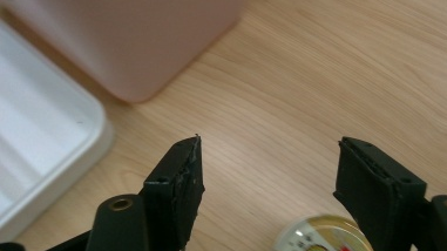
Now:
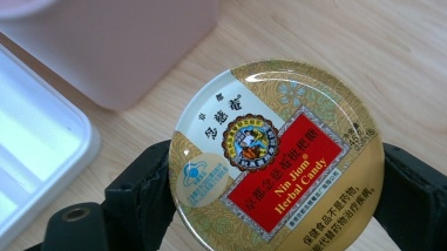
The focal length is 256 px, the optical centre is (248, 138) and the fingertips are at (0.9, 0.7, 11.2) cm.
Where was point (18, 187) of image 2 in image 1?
[13, 180]
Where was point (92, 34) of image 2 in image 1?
out of view
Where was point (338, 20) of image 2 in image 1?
[368, 13]
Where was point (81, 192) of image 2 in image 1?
[88, 193]
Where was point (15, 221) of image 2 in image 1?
[10, 218]
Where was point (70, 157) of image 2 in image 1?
[76, 149]
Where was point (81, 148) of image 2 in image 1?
[89, 139]
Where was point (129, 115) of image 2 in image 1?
[146, 108]
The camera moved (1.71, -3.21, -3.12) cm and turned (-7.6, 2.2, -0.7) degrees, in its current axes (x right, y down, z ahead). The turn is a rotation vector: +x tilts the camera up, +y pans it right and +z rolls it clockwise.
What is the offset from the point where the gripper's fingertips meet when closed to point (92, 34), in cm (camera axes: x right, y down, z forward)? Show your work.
Match in image 1: out of view, so can't triangulate
Depth by eye ≈ 14.7 cm
Right of the camera = (x − centre x) × depth / focal length = (92 − 248) × 14.7 / 256 = -9.0 cm
Down from the camera = (y − centre y) × depth / focal length = (34 − 138) × 14.7 / 256 = -6.0 cm
From the fingertips = (right, down, depth) − fingertips = (-9.0, -6.0, 14.7) − (0.9, 0.7, 11.2) = (-9.9, -6.7, 3.5) cm
Would closing now pinch that exact spot? no
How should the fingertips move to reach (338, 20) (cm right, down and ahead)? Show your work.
Match in image 1: (368, 13)
Lens distortion: small
Without the rotation = (368, 13) rotated by (7.6, -2.2, 0.7) degrees = (367, -28)
Disparity in y = -28 − 20 = -48 px
Pixels from centre = -28 − 138 = -166 px
Depth = (focal length × move down − pixels from centre × move ahead) / disparity = (256 × (-3.21) − (-166) × (-3.12)) / (-48) = (-821.76 − 517.92) / (-48) = -1339.68 / (-48) = 27.9 cm
Right of the camera = (x − centre x) × depth / focal length = (338 − 248) × 27.9 / 256 = 9.8 cm
Down from the camera = (y − centre y) × depth / focal length = (20 − 138) × 27.9 / 256 = -12.9 cm
From the fingertips = (right, down, depth) − fingertips = (9.8, -12.9, 27.9) − (0.9, 0.7, 11.2) = (8.9, -13.6, 16.7) cm
Would closing now pinch that exact spot? no
